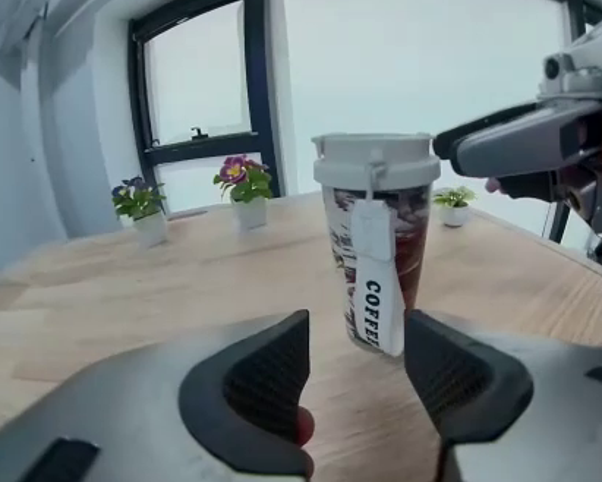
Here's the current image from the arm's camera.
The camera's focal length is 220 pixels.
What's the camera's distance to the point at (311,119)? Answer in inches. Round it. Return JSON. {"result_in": 39}
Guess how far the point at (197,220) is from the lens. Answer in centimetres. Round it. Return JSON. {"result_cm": 59}
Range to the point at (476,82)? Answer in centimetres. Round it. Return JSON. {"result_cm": 65}
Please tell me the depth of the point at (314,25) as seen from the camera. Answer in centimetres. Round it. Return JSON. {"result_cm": 75}
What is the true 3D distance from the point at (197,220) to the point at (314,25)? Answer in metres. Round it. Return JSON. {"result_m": 1.00}
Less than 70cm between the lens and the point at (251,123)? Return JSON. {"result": false}
